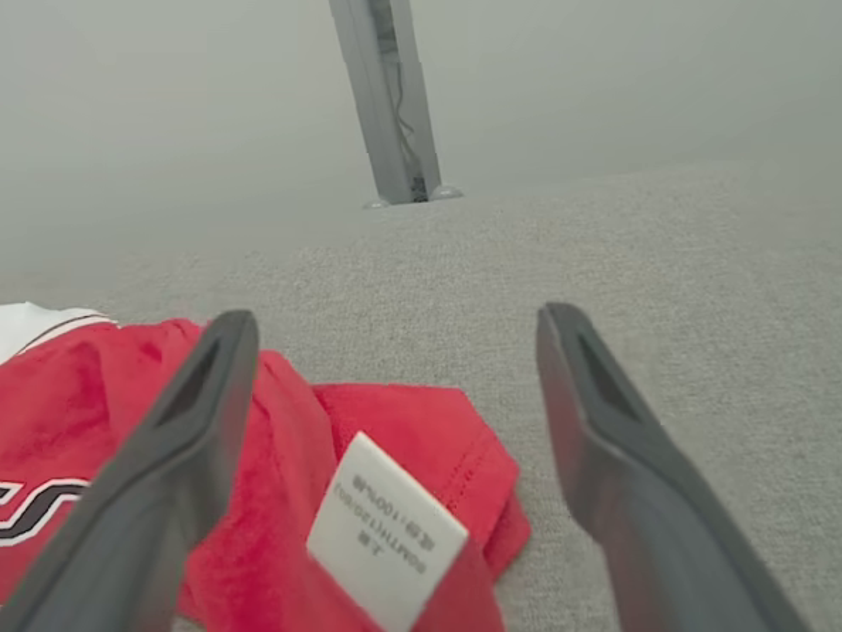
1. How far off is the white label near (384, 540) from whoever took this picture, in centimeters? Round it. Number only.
12
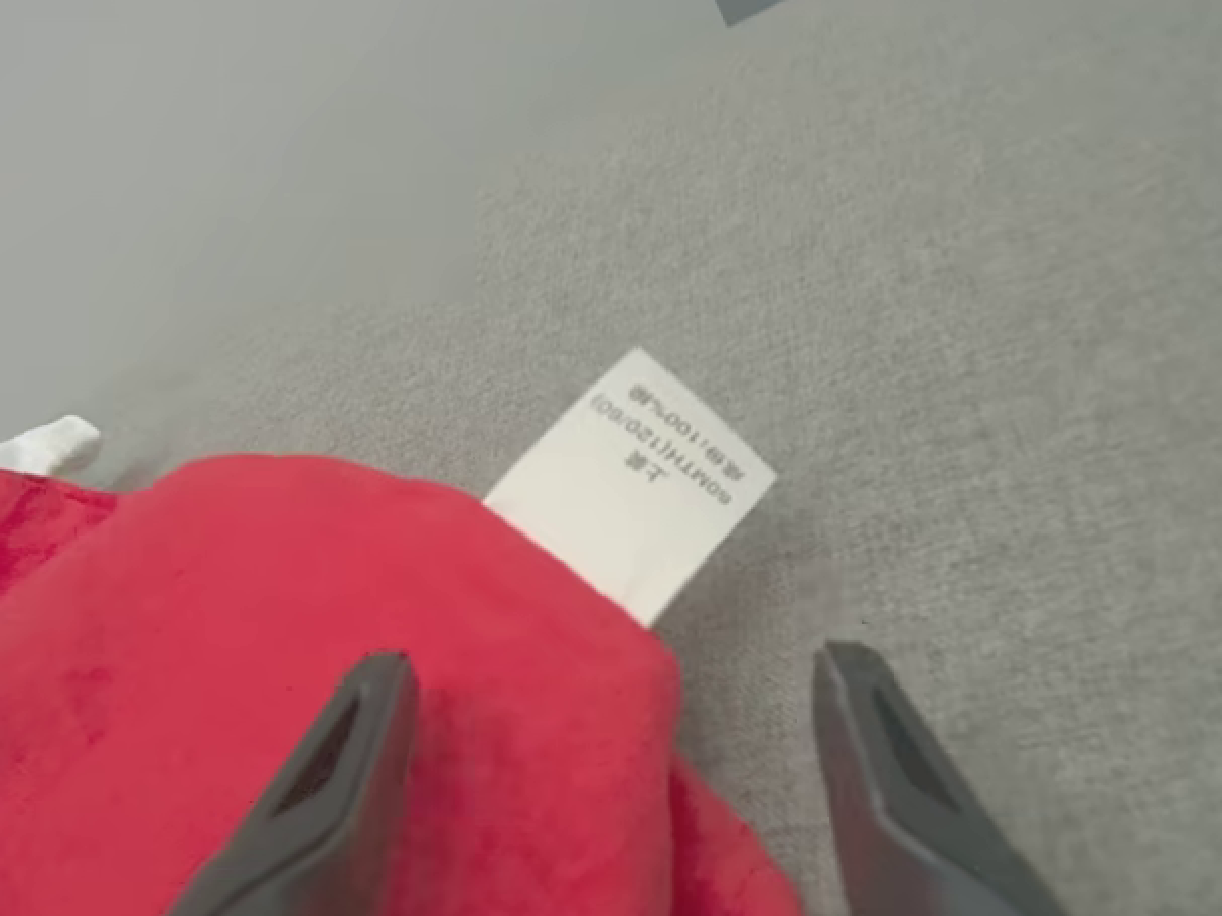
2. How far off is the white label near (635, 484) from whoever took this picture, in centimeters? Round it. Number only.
12
